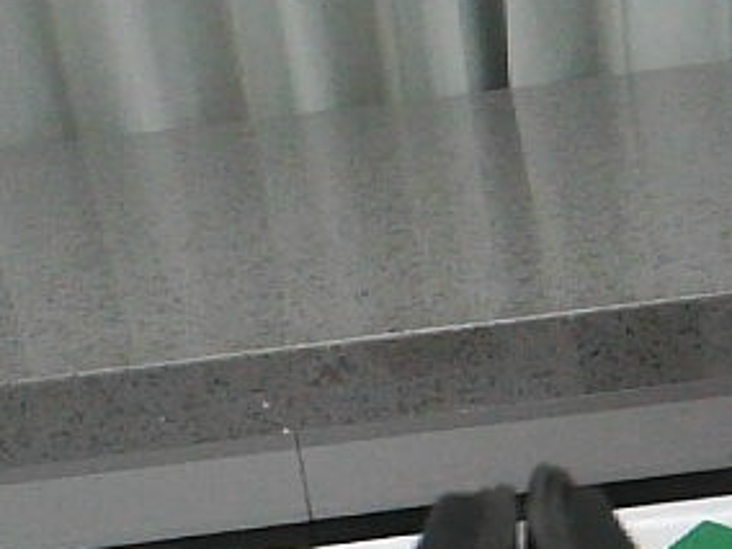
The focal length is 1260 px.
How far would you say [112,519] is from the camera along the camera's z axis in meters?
0.59

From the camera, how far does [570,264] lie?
1.936 feet

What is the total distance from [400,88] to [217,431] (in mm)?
673

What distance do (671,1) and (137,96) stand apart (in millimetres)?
486

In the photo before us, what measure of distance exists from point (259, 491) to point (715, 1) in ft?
2.38

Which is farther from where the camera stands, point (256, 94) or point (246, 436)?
point (256, 94)

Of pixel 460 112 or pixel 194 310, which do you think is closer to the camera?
pixel 194 310

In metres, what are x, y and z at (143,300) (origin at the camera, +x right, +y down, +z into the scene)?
(-0.110, 0.013, 0.648)

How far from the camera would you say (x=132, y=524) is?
0.59 metres

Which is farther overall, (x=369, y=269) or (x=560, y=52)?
(x=560, y=52)

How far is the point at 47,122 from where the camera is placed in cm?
120.8

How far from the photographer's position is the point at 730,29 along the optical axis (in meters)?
1.11

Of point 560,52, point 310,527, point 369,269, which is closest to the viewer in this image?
point 310,527

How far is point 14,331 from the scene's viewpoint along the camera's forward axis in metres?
0.63

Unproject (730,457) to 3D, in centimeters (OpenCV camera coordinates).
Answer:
(16.3, 8.2, 55.3)

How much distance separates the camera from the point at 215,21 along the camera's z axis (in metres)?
1.18

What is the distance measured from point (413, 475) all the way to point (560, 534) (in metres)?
0.47

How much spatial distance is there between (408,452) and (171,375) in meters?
0.11

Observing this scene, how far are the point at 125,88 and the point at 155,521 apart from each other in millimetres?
663

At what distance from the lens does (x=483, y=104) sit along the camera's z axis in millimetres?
1073

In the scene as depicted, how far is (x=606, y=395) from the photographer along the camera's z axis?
0.54m

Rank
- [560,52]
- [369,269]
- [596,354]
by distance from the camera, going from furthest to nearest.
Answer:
[560,52] > [369,269] > [596,354]

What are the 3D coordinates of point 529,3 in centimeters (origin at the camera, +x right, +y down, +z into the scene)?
(14.6, -24.2, 112.2)
